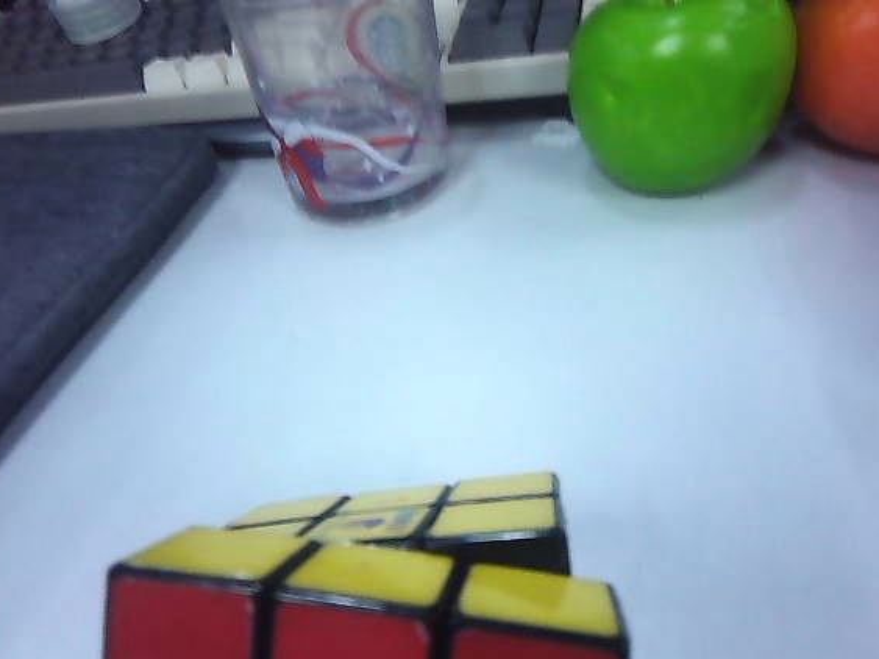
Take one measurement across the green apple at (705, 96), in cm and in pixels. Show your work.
Actual size ~ 7.5 cm
Endpoints: (570, 96), (786, 96)
Size in the image = 786 - 570 = 216 px
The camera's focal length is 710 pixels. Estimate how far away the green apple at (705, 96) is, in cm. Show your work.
Distance from the camera = focal length * actual size / size in the image = 710 * 7.5 / 216 = 24.7 cm
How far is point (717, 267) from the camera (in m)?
0.240
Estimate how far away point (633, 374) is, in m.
0.209
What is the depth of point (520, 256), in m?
0.261
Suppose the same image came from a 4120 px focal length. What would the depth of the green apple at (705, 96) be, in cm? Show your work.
Distance from the camera = focal length * actual size / size in the image = 4120 * 7.5 / 216 = 143.1 cm
